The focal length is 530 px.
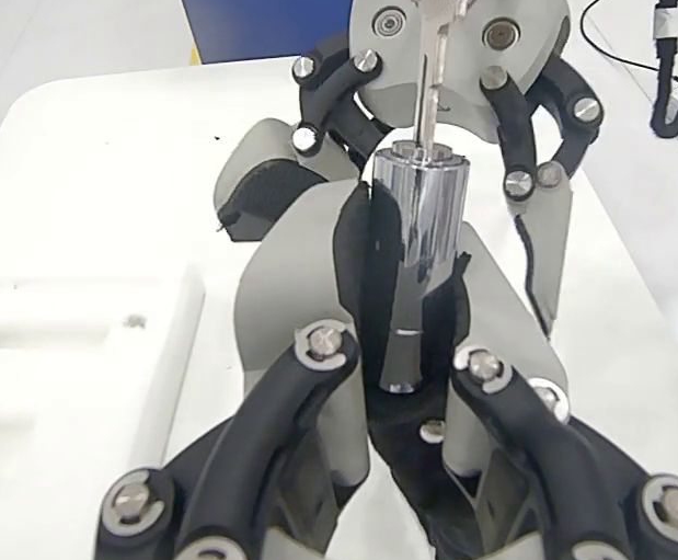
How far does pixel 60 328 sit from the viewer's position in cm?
40.2

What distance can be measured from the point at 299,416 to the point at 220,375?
331 millimetres

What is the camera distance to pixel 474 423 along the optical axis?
0.09 metres

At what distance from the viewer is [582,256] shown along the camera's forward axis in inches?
16.71

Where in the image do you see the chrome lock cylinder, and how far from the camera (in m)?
[421, 213], 0.108 m

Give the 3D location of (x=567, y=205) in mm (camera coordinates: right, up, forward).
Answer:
(74, 24, 161)

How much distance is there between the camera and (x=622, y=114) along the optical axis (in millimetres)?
1418

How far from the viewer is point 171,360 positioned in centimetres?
38.4

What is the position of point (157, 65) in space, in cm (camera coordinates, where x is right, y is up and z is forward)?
(-58.0, 68.3, 168.6)

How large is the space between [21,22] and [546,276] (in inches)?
91.38

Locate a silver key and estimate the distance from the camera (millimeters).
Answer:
[434,75], 106 millimeters

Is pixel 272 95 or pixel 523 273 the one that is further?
pixel 272 95

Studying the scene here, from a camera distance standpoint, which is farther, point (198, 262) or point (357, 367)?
point (198, 262)

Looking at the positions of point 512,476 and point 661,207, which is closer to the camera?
point 512,476

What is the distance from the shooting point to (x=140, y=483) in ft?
0.26

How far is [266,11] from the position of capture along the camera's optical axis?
65.3 cm

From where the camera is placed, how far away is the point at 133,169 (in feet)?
1.76

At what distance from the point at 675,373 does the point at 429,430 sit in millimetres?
333

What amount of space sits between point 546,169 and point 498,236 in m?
0.29
